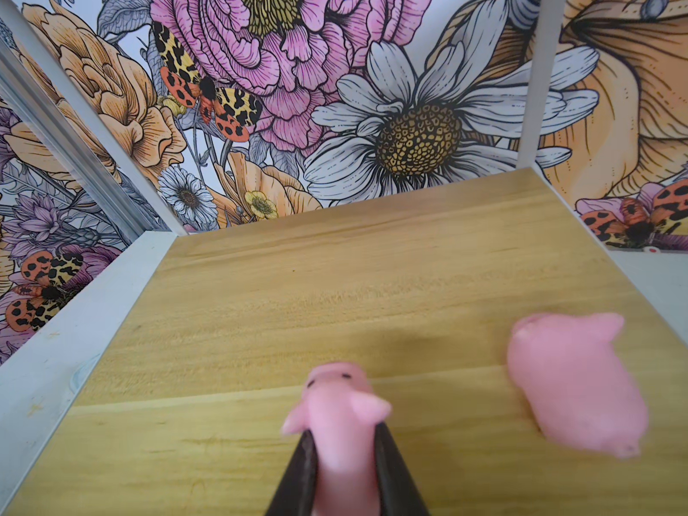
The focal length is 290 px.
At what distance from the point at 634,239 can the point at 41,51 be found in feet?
1.85

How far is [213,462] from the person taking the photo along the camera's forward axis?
11.9 cm

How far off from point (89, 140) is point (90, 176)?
66 millimetres

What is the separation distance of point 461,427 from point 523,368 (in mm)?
31

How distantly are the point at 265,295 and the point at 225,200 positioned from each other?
423mm

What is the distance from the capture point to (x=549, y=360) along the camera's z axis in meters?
0.09

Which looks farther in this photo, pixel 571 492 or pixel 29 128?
pixel 29 128

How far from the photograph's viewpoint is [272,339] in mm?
156

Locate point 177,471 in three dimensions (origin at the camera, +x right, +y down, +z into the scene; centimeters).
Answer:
(-7.1, 8.5, 11.9)

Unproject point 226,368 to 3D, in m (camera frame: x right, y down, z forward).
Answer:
(-0.062, 0.055, 0.150)

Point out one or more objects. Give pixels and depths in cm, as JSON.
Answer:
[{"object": "pink pig", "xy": [338, 402], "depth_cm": 8.4}]

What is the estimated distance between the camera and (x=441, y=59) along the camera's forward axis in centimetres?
29.9

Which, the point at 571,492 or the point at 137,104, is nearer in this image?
the point at 571,492

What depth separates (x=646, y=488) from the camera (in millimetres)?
84

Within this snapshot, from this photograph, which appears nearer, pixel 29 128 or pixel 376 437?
pixel 376 437

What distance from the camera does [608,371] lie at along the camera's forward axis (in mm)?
87

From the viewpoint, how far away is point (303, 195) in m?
0.47

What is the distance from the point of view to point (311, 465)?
0.07 metres
